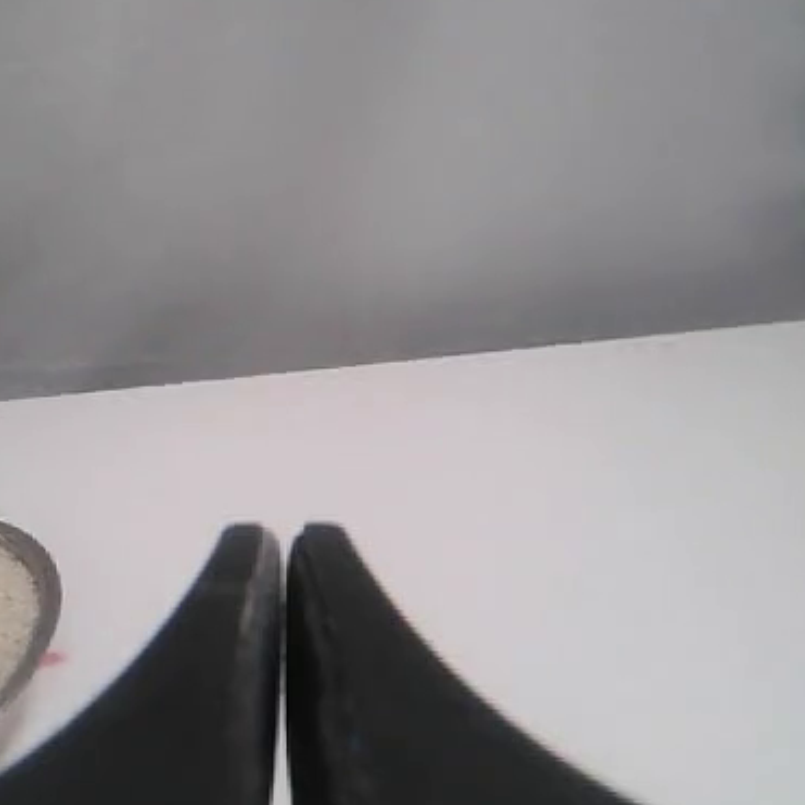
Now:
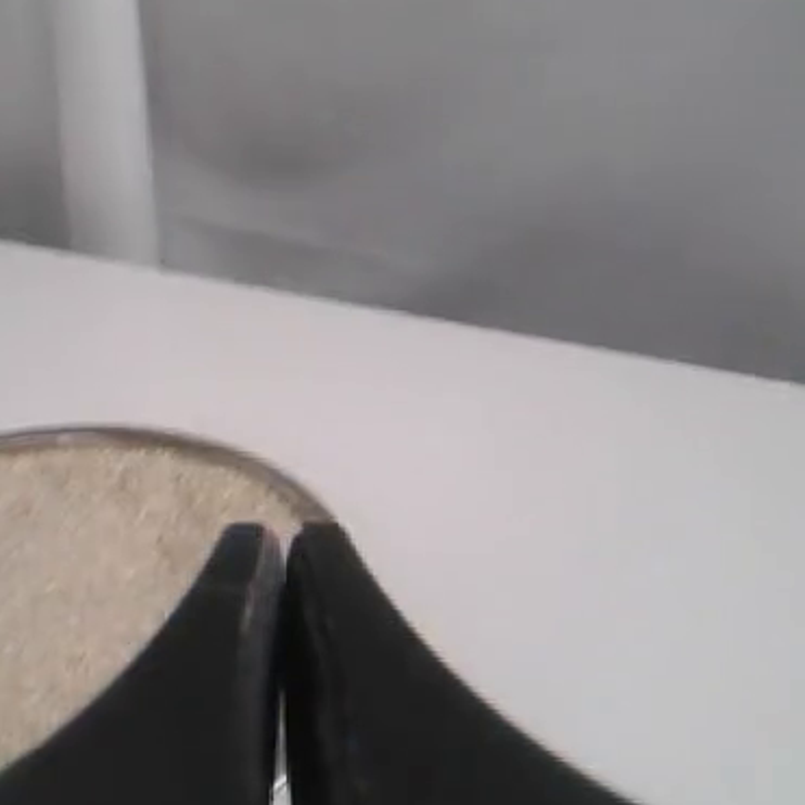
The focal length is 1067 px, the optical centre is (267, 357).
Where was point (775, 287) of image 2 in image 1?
[337, 303]
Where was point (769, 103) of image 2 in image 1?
[286, 169]
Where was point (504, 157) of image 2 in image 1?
[111, 254]
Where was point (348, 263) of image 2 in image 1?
[10, 376]
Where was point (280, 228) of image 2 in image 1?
out of view
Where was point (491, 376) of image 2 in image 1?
[139, 418]
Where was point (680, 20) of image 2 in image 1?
[206, 123]
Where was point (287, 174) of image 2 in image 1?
out of view
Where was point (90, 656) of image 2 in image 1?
out of view
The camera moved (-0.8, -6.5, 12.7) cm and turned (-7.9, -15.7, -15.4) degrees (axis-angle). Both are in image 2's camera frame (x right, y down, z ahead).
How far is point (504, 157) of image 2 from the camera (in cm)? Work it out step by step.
Match in image 1: (111, 254)
Lens distortion: small
Without the rotation = (111, 254) rotated by (7.9, 15.7, 15.4) degrees = (456, 104)
Parallax in y = 104 - 157 = -53 px
Pixels from centre = 104 - 357 = -253 px
Depth = (focal length * move down - pixels from centre * move ahead) / parallax = (1067 * (-6.5) - (-253) * 12.7) / (-53) = (-6935.5 - (-3213.1)) / (-53) = -3722.4 / (-53) = 70.2 cm
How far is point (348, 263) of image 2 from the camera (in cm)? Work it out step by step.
Match in image 1: (10, 376)
Lens distortion: small
Without the rotation = (10, 376) rotated by (7.9, 15.7, 15.4) degrees = (327, 201)
Parallax in y = 201 - 263 = -62 px
Pixels from centre = 201 - 357 = -156 px
Depth = (focal length * move down - pixels from centre * move ahead) / parallax = (1067 * (-6.5) - (-156) * 12.7) / (-62) = (-6935.5 - (-1981.2)) / (-62) = -4954.3 / (-62) = 79.9 cm
